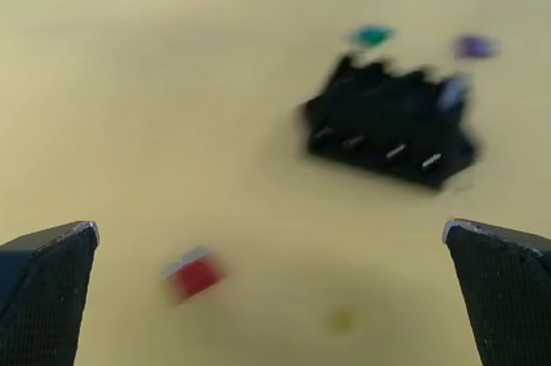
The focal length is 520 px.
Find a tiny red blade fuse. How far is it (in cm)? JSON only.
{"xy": [195, 272], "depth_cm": 19.7}
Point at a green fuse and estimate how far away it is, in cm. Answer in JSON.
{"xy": [371, 35], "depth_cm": 29.3}
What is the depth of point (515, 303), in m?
0.079
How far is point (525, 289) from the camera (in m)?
0.076
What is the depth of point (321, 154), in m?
0.231
